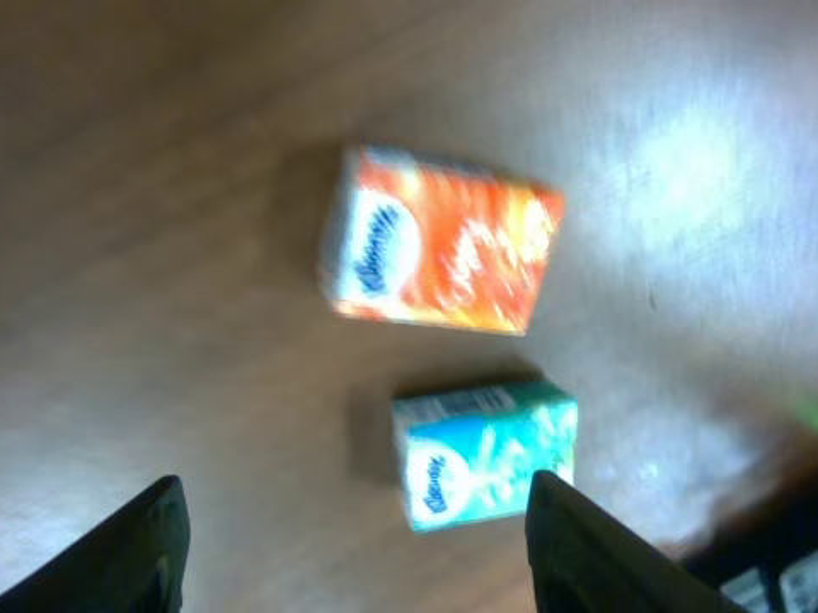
**How should I move — left/right, up/down — so the gripper aims at the orange tissue pack located at <442, 239>?**
It needs 2.7 cm to the right and 1.2 cm up.

**Distance of the teal tissue pack located at <483, 452> from the gripper fingertips?**
Close to 13.9 cm.

**camera to the orange tissue pack located at <442, 239> distance pls**
I'd estimate 18.2 cm.

